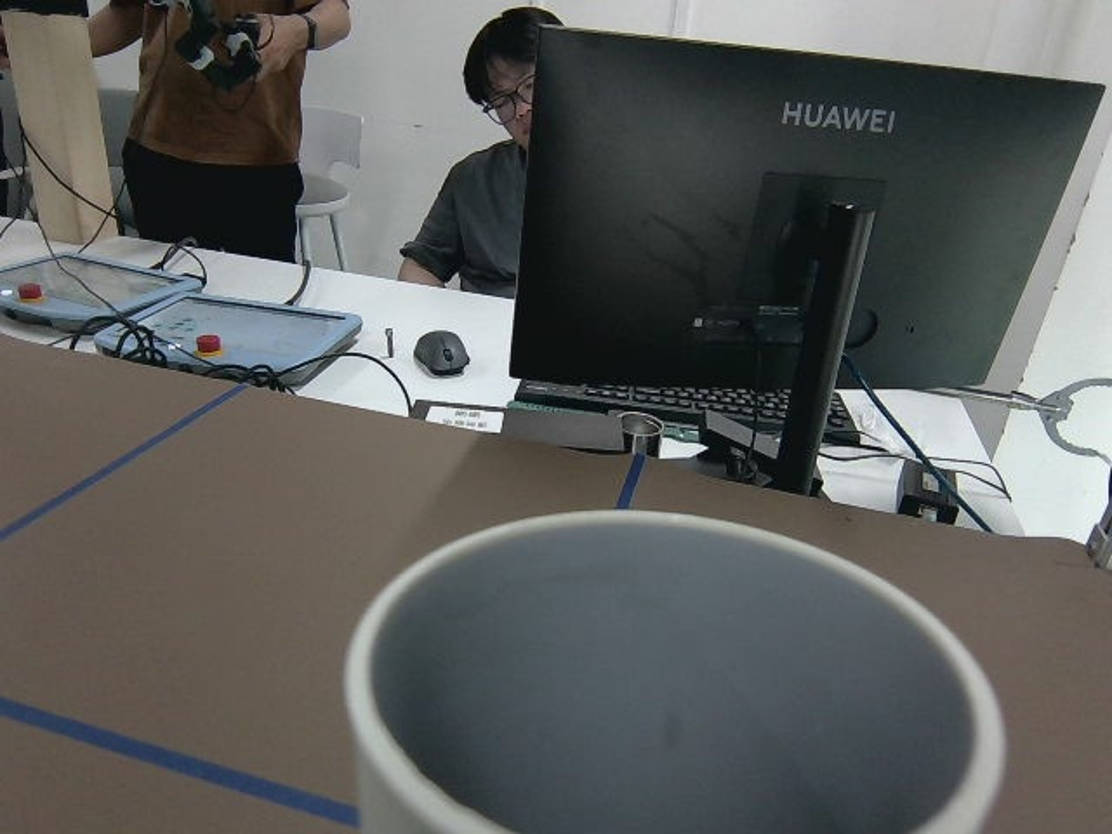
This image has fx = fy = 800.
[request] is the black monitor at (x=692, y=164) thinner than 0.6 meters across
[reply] Yes.
